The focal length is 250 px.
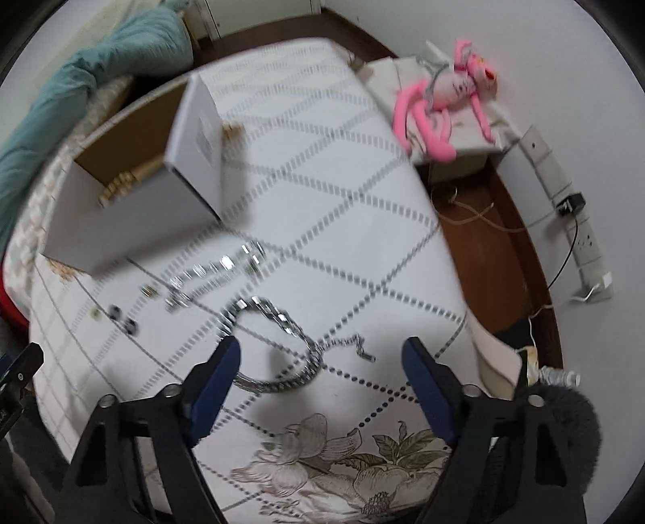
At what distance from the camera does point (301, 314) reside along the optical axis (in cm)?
15.3

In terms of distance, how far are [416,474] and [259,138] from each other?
0.295m

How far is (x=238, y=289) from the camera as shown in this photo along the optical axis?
0.527 ft

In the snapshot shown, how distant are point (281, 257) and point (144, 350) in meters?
0.135

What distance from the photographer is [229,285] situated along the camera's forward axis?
16.2 centimetres

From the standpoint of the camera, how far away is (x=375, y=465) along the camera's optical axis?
123 mm

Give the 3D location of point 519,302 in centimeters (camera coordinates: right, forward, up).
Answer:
(57.9, 54.8, -8.4)

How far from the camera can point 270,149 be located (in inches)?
7.51

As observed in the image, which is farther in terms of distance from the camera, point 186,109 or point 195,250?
point 195,250

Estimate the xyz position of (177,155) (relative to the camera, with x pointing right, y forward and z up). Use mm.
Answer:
(-81, 112, 67)

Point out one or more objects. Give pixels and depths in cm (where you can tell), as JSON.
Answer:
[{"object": "pink plush toy", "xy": [444, 105], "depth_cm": 49.4}, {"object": "thick silver chain bracelet", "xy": [278, 347]}, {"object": "power strip", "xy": [569, 220]}, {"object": "thin silver chain", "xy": [218, 274]}]

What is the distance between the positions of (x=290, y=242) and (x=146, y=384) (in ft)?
0.529

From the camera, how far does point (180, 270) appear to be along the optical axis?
0.553ft

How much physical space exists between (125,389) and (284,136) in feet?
0.861

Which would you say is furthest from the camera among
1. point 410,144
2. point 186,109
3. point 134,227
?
point 410,144

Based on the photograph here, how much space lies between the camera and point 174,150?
0.360ft

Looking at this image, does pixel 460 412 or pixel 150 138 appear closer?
pixel 460 412

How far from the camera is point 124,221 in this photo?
13.3cm
